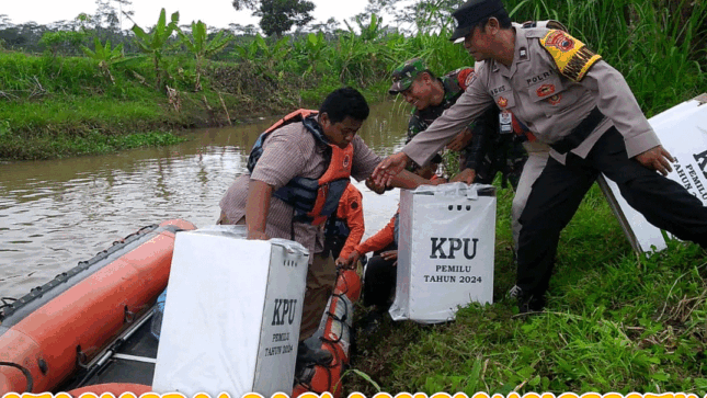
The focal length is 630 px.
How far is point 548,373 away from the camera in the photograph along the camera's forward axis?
2432 millimetres

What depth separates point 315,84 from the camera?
68.0 ft

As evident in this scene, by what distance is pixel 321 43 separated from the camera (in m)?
20.4

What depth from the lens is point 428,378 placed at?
2.51 meters

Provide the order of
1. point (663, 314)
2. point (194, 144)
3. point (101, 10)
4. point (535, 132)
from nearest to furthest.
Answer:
point (663, 314)
point (535, 132)
point (194, 144)
point (101, 10)

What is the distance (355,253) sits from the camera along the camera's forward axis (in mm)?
4193

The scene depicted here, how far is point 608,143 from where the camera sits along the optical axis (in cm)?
276

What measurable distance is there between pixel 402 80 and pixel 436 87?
0.24m

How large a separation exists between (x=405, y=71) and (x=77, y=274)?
2293mm

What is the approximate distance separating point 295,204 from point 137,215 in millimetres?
4527

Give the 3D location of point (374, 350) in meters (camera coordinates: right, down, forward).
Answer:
(0.12, 0.86, 3.57)

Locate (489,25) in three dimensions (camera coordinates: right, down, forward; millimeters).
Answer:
(636, -810, 2926)

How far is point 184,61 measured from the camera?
1817cm

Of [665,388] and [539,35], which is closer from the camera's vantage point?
[665,388]

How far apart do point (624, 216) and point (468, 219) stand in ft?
2.48

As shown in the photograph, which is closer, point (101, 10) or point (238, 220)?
point (238, 220)

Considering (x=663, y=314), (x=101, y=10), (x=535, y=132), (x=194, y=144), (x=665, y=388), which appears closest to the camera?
(x=665, y=388)

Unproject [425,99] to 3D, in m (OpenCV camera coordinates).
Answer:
(0.46, -0.64, 4.02)

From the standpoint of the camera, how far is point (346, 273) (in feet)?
13.6

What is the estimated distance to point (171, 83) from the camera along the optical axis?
1704 cm

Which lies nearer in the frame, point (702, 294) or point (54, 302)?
point (702, 294)

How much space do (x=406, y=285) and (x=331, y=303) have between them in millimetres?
645

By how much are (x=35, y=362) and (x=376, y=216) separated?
4.59m
